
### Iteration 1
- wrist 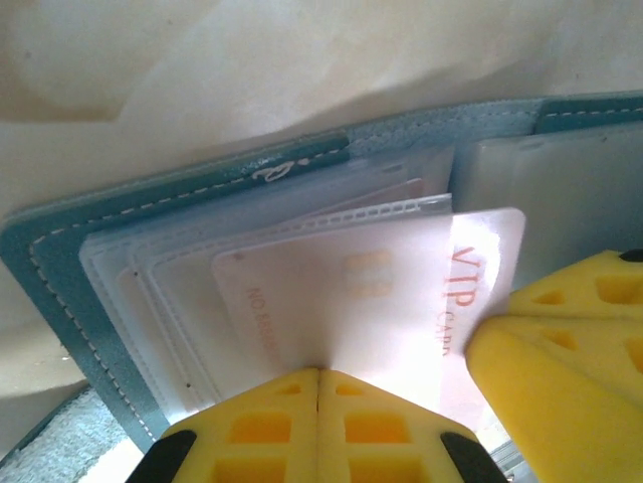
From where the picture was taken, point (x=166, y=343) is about 0.075 meters away.
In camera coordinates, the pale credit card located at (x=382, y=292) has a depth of 0.077 meters.
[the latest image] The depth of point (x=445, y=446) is 0.061 meters.
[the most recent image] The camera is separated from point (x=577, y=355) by 0.067 meters.

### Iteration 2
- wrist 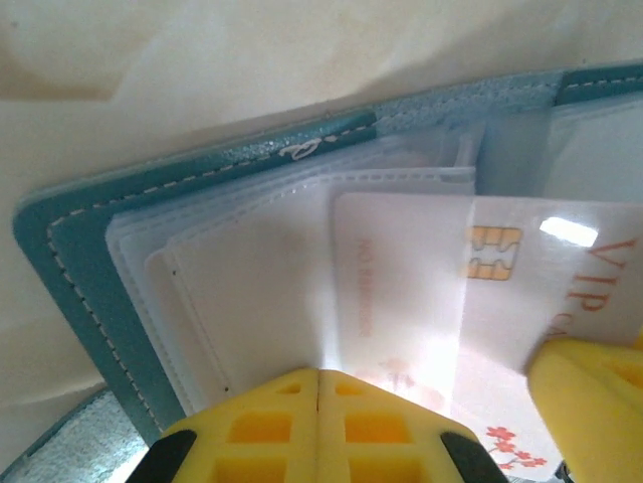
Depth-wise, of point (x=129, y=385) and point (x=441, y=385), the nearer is point (x=129, y=385).
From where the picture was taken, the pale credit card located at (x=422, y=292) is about 0.079 meters away.
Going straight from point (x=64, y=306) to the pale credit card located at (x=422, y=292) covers 0.064 meters.

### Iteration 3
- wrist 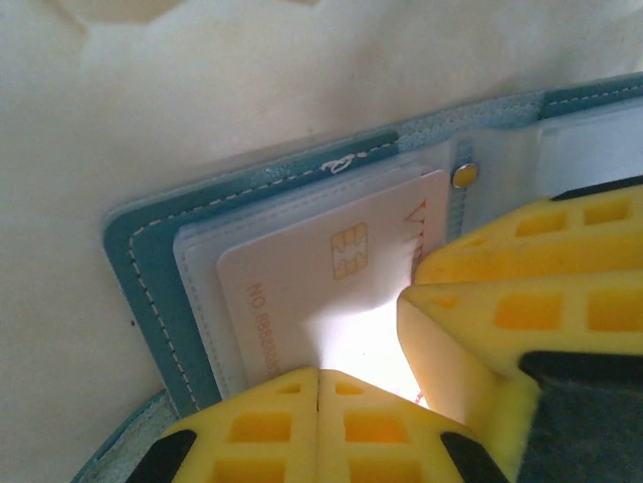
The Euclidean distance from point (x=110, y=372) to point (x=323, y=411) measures 0.039 meters.
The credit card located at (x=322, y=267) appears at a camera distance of 0.079 meters.
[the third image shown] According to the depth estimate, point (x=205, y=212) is 0.065 meters from the camera.

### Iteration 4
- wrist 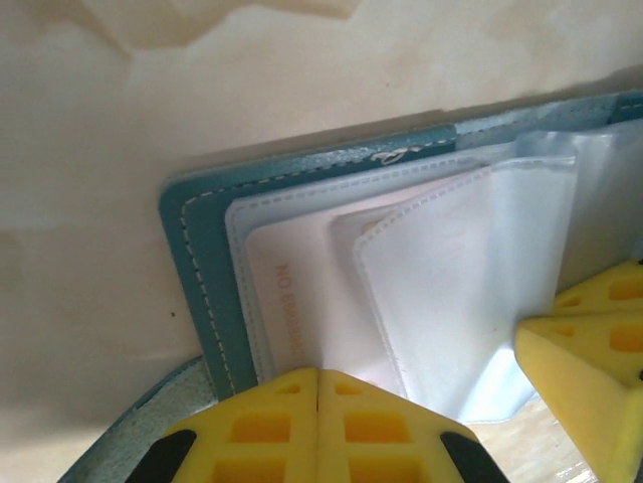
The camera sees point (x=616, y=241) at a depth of 0.118 meters.
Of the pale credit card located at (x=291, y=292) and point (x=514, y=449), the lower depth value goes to the pale credit card located at (x=291, y=292).
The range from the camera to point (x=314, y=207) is 0.073 meters.

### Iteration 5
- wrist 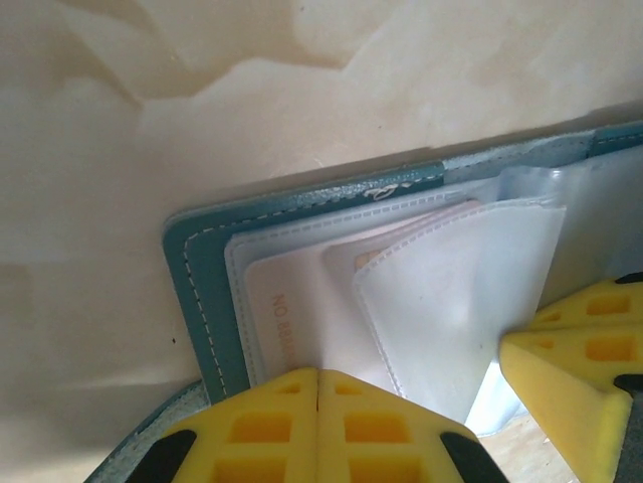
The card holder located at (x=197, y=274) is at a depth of 0.074 meters.
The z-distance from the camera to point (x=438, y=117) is 0.082 meters.

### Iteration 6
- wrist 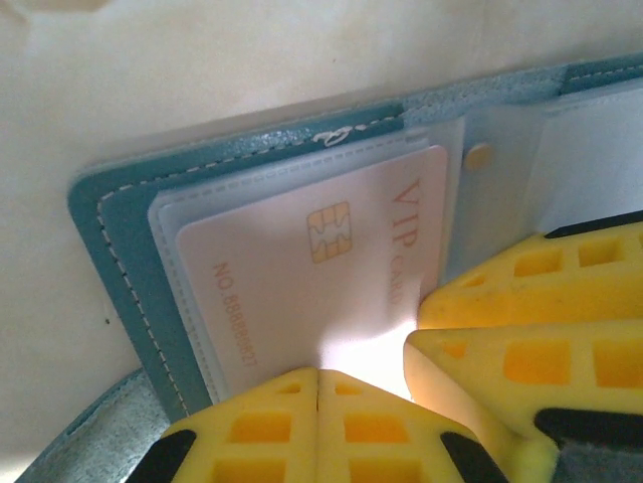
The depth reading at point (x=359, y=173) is 0.073 meters.
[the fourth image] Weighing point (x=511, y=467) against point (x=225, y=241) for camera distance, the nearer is point (x=225, y=241).
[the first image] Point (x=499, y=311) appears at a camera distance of 0.082 meters.
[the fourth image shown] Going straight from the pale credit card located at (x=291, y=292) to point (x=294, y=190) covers 0.021 meters.
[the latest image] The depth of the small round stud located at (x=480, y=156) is 0.087 meters.
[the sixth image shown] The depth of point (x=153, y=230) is 0.062 meters.
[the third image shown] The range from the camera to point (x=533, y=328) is 0.063 meters.
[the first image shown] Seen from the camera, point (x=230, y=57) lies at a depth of 0.058 meters.
